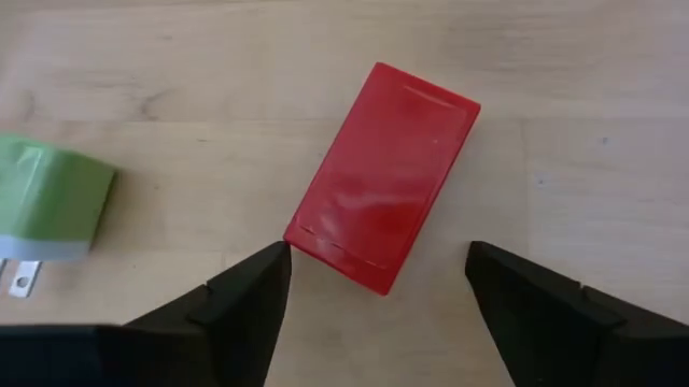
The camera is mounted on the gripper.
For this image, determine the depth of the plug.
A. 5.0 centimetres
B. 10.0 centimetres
B. 10.0 centimetres
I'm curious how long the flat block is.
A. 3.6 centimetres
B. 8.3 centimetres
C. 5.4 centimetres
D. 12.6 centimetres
C. 5.4 centimetres
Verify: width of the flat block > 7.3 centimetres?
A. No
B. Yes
A. No
